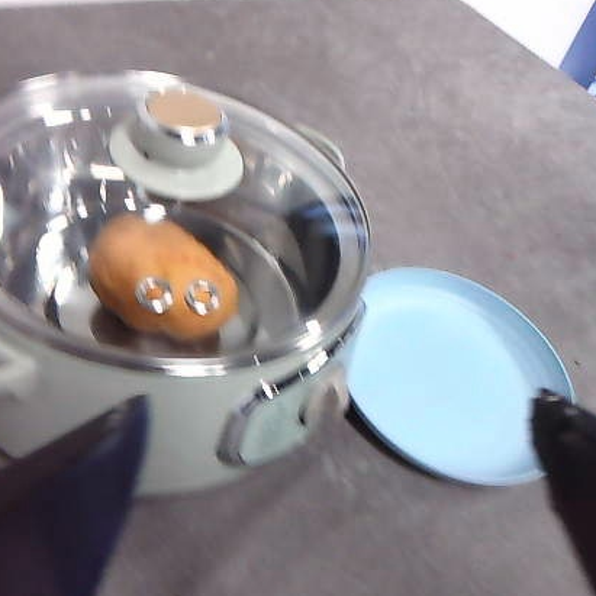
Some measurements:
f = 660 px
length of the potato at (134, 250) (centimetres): 9.3
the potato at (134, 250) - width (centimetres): 6.6
